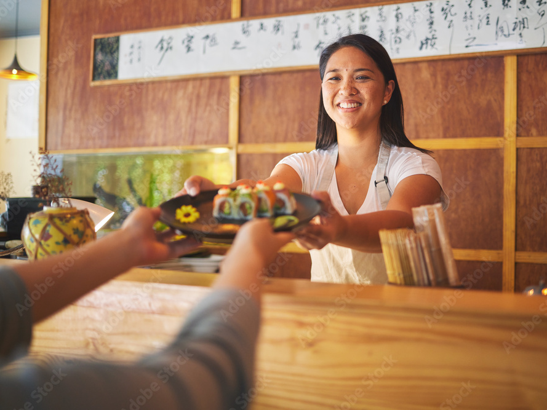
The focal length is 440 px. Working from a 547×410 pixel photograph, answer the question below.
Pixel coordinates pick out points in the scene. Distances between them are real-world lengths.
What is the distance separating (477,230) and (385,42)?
1313mm

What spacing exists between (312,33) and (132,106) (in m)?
1.53

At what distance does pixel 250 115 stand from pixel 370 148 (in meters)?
1.69

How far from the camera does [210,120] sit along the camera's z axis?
130 inches

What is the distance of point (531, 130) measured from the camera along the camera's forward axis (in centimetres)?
256

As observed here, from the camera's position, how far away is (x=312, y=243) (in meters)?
1.05

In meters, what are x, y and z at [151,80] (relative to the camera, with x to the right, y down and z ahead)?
(-0.94, -0.96, 3.46)

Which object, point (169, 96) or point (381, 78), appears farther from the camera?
point (169, 96)

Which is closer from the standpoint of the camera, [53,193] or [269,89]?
[53,193]

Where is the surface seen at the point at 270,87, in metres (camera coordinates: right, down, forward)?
(-0.02, -0.83, 3.12)

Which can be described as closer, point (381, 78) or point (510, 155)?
point (381, 78)

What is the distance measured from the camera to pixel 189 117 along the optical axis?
337 centimetres

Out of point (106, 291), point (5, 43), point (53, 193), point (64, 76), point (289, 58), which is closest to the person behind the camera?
point (106, 291)

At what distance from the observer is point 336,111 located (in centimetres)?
160

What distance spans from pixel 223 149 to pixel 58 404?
115 inches

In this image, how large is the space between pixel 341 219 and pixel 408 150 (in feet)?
2.06

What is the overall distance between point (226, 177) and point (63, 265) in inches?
103

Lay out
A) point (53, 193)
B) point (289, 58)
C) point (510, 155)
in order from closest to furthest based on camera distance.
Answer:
1. point (53, 193)
2. point (510, 155)
3. point (289, 58)

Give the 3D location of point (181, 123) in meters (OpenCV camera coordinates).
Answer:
(-0.70, -0.62, 3.39)

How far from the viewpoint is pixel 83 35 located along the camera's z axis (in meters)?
3.72

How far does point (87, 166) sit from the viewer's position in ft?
12.3

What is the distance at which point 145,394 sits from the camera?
424 millimetres

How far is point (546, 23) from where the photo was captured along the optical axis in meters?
2.49
